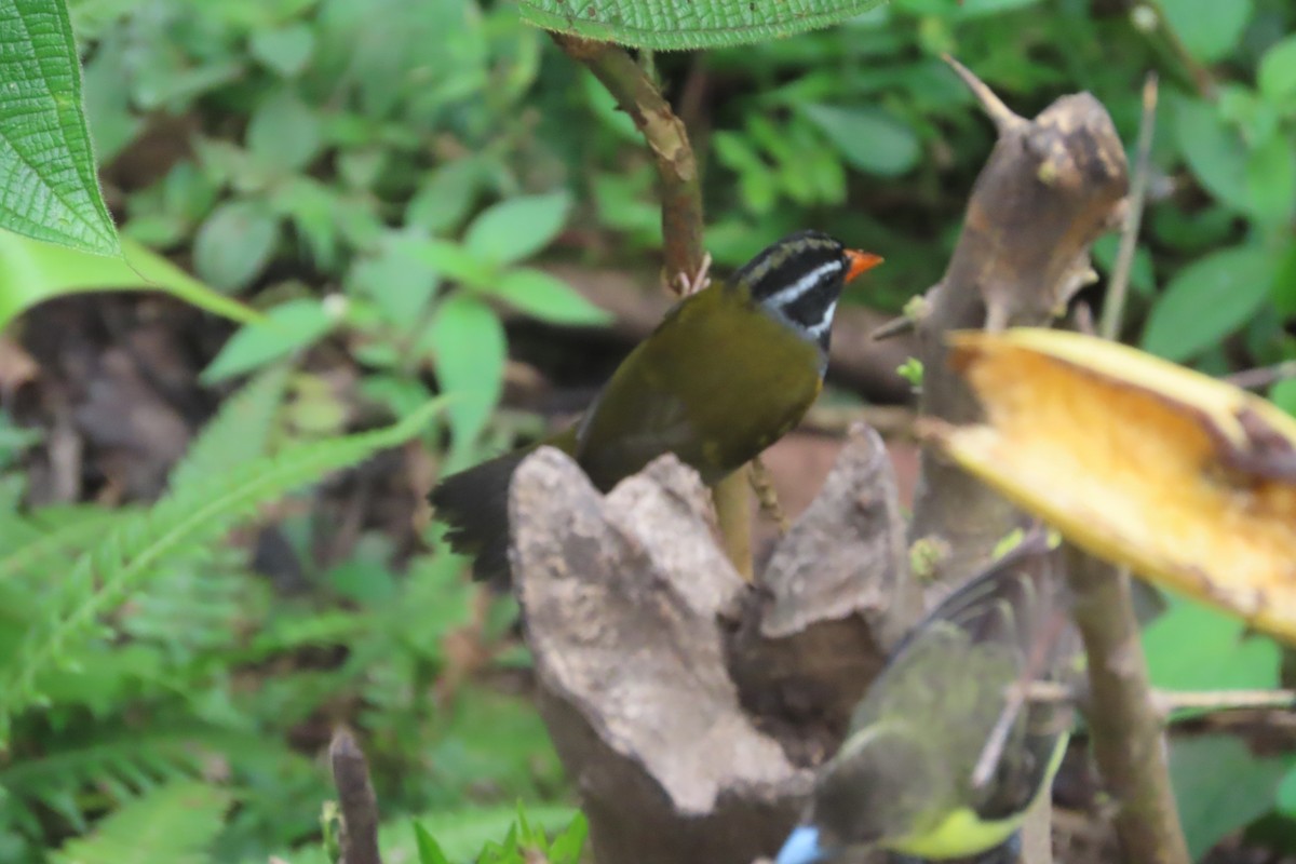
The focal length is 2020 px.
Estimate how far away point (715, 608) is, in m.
0.520
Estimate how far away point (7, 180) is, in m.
0.469
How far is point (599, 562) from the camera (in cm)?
50.5
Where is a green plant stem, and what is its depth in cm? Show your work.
Pixel: (673, 228)
Edges: (622, 50), (751, 574)
Apparent size = √((751 − 622)² + (574 − 50)²) = 540 px
Physical size ≈ 16.0 cm
Depth = focal length × physical size ÷ apparent size = 2020 × 16.0 ÷ 540 = 59.9 cm
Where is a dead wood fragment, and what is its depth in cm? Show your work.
Pixel: (1011, 285)
Edges: (941, 577), (1074, 95)
Apparent size = √((1074 − 941)² + (577 − 95)²) = 500 px
Physical size ≈ 14.0 cm
Depth = focal length × physical size ÷ apparent size = 2020 × 14.0 ÷ 500 = 56.6 cm
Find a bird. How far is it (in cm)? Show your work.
Pixel: (686, 390)
Edges: (453, 545), (880, 258)
Apparent size = √((880 − 453)² + (545 − 258)²) = 514 px
Physical size ≈ 18.0 cm
Depth = focal length × physical size ÷ apparent size = 2020 × 18.0 ÷ 514 = 70.7 cm
